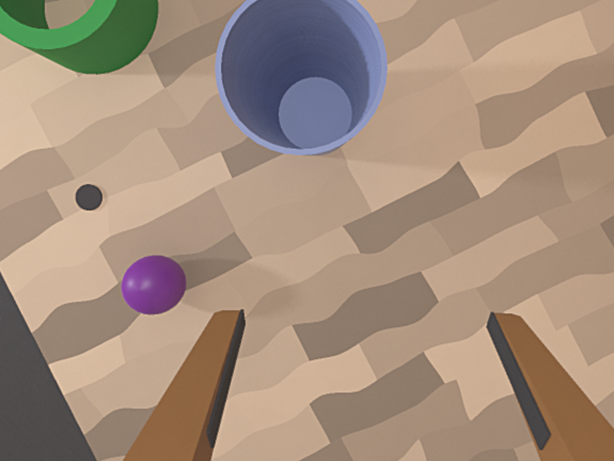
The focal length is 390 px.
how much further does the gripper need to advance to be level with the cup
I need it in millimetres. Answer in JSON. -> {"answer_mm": 216}
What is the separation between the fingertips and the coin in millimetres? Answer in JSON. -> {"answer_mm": 283}
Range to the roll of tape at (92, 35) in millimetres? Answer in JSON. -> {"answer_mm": 253}
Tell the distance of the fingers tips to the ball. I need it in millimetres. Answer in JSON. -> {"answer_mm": 206}
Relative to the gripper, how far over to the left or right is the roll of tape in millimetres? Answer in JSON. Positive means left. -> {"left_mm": 166}
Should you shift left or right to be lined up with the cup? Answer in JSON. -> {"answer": "left"}
